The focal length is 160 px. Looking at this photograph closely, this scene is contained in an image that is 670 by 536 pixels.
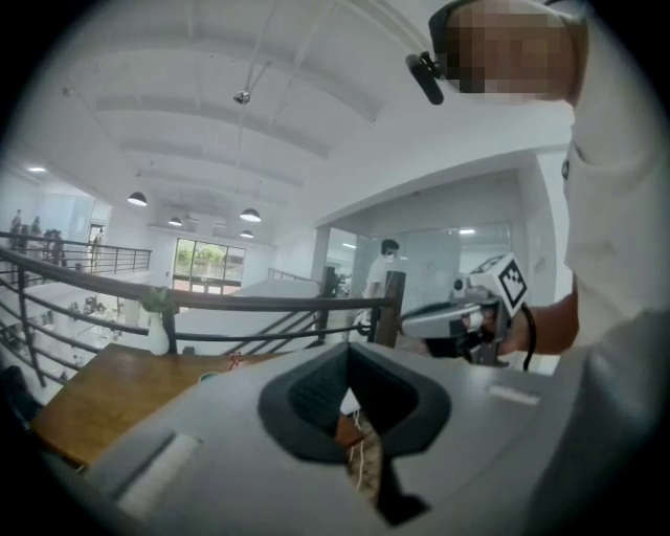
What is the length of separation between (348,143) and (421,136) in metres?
1.69

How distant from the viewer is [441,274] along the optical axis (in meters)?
2.89

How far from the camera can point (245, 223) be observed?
5.69 m

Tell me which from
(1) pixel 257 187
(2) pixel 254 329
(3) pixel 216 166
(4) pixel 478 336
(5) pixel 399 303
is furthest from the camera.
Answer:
(1) pixel 257 187

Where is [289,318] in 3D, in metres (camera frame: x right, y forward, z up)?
(-0.845, 2.446, -0.873)

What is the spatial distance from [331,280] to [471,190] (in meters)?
3.31

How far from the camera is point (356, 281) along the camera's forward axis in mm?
4586

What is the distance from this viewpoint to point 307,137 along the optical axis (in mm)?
2690

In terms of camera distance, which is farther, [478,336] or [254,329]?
[254,329]

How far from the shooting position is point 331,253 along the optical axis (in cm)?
456.4

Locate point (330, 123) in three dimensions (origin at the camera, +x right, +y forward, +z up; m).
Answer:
(-0.196, 2.286, 2.597)

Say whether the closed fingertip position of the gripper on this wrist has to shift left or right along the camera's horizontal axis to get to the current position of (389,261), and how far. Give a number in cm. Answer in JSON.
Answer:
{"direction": "right", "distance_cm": 45.8}

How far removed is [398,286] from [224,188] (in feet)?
18.91

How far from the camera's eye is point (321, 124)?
2.32 meters

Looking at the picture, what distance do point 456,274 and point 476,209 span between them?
133.7cm

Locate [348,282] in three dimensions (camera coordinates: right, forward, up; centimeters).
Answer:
(21.5, 476.7, -50.2)

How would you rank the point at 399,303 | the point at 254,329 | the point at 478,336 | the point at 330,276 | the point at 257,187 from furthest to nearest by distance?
the point at 257,187, the point at 330,276, the point at 254,329, the point at 399,303, the point at 478,336

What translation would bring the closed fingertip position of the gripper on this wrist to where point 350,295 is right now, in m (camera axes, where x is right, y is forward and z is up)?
(0.264, 4.510, -0.841)

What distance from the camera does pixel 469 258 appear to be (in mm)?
2511

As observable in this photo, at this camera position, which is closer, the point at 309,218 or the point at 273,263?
the point at 309,218

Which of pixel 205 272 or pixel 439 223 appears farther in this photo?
pixel 205 272

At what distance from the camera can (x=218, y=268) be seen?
5581 mm

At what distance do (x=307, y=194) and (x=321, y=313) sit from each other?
303.0 cm

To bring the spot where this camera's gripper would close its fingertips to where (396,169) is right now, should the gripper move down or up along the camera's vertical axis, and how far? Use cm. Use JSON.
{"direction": "up", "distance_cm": 114.8}

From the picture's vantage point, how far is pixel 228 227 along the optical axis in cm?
543.7

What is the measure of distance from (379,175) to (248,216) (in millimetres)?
3281

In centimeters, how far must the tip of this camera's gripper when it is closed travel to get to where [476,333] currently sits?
19.2
